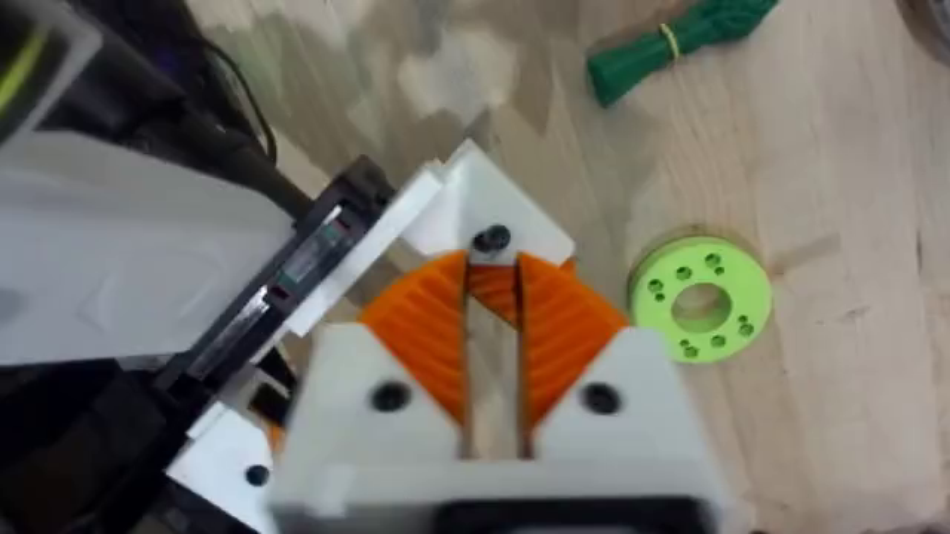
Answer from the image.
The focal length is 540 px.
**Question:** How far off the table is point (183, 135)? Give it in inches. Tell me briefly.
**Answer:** Its height is 7.0 in.

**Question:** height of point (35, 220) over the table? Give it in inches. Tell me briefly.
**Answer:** Its height is 10.0 in.

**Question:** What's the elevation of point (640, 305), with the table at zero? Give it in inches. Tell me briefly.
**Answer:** It's 0.7 in up.

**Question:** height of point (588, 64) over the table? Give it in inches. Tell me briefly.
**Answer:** It's 0.0 in up.

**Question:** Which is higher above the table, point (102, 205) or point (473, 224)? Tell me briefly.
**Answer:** It's point (102, 205).

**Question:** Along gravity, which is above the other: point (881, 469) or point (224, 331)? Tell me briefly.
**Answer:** Point (224, 331) is higher.

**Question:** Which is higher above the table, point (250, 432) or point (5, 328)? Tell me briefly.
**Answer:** It's point (5, 328).

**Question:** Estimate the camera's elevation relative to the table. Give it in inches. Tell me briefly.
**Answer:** It's 13.7 in up.

